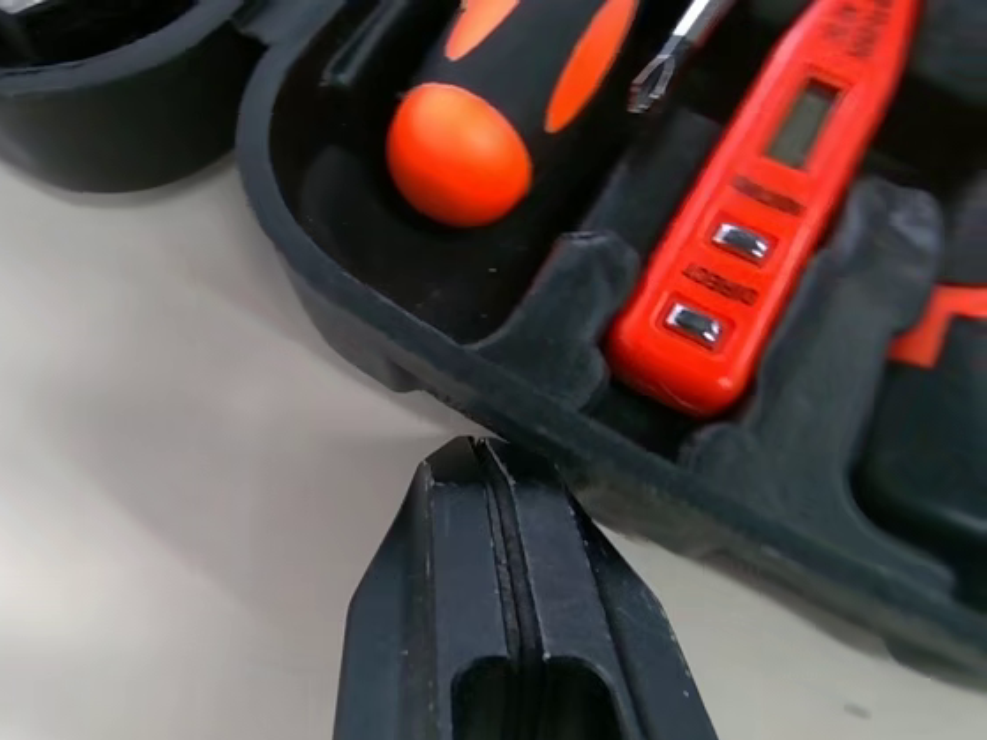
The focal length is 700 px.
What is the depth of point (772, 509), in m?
0.079
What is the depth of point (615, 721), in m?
0.056
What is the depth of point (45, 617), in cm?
9.5
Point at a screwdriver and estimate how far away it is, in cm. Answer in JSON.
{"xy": [518, 69], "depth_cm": 9.5}
